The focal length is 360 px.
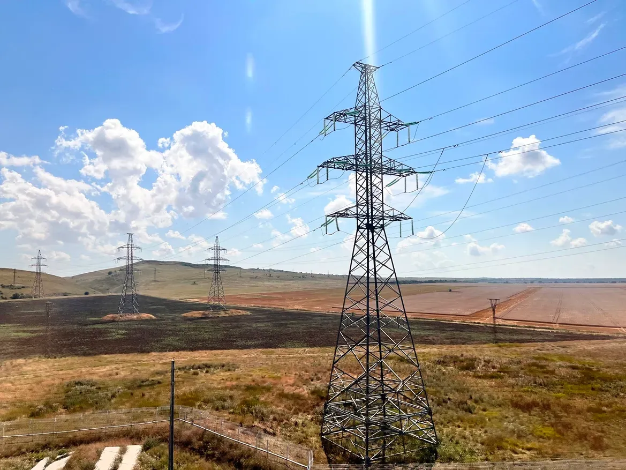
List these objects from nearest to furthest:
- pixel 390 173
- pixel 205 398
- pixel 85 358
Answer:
1. pixel 390 173
2. pixel 205 398
3. pixel 85 358

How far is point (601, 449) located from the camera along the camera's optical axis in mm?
21375

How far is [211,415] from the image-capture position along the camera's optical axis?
1051 inches

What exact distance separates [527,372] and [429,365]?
33.1 feet

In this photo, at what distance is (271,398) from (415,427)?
39.8 ft

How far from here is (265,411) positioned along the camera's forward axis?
27.1 metres

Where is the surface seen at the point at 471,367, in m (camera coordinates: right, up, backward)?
(18.22, -15.27, -41.84)

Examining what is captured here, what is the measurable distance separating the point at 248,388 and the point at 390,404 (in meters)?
13.3

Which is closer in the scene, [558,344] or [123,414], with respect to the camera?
[123,414]

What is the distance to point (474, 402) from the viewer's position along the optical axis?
29891 mm

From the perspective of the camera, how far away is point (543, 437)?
23266 mm

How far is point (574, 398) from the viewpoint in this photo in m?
30.3

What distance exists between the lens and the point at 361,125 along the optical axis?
932 inches

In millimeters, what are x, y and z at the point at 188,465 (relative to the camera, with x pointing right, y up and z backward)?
(-6731, -12476, -19719)

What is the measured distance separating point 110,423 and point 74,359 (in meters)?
30.9

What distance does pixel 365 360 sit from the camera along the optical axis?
49625mm

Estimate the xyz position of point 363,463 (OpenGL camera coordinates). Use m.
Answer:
(2.71, -12.30, -19.58)

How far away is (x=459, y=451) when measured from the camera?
2116cm

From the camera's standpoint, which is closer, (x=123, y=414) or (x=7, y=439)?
(x=7, y=439)

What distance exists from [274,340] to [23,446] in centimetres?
4627

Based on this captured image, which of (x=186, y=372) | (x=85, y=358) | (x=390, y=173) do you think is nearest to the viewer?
(x=390, y=173)

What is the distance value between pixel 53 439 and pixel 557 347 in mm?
62664

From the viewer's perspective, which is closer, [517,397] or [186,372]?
[517,397]
